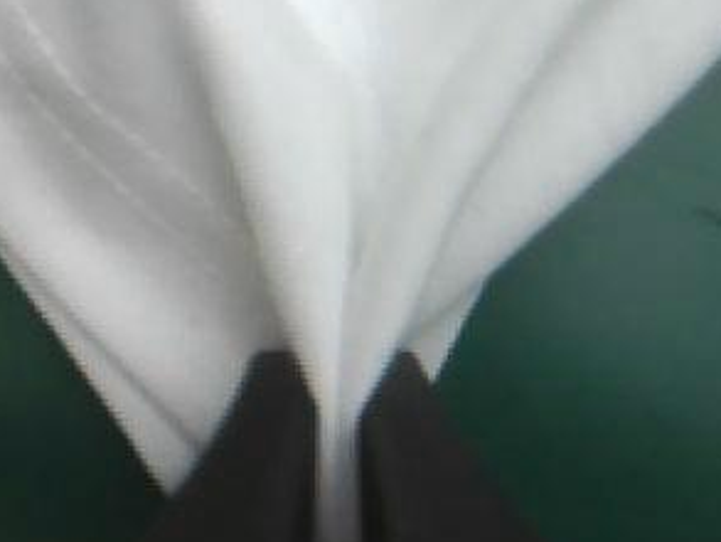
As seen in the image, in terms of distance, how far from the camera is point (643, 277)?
0.11m

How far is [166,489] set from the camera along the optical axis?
118 millimetres

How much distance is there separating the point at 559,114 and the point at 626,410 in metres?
0.03

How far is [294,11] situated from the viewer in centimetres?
11.4

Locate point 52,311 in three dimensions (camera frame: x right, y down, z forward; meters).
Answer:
(-0.029, 0.004, 0.116)

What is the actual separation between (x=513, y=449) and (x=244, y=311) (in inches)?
1.12

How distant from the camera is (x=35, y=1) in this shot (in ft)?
0.37

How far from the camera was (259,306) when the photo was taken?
117mm

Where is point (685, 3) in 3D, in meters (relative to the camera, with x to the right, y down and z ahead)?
(0.030, -0.025, 0.111)

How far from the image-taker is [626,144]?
0.369 ft

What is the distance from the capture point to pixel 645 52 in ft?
0.36

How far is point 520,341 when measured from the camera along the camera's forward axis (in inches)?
4.60

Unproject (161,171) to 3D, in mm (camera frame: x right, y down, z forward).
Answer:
(-19, -9, 116)

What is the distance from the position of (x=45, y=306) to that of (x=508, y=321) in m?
0.04

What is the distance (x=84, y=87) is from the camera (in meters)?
0.12

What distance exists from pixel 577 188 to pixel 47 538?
0.06 m
